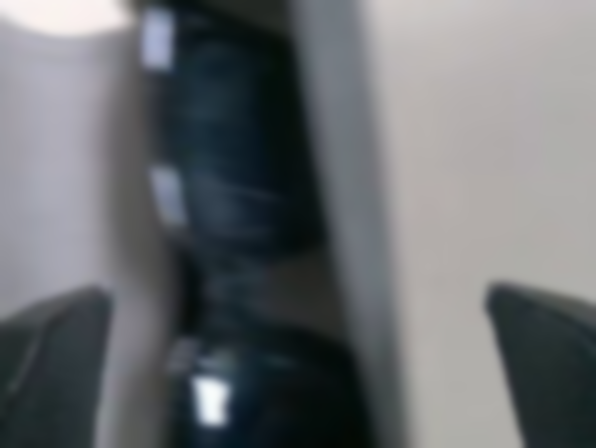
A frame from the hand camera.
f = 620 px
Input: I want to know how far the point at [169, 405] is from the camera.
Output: Approximately 0.104 m
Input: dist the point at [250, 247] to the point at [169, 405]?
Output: Approximately 0.032 m
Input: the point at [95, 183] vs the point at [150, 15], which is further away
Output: The point at [95, 183]
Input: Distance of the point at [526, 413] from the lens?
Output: Approximately 0.093 m
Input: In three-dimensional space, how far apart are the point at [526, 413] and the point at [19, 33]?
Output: Approximately 0.152 m
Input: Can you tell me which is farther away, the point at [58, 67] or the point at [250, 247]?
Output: The point at [58, 67]
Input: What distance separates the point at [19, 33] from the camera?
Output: Approximately 0.163 m
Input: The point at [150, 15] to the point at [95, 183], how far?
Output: Approximately 0.049 m
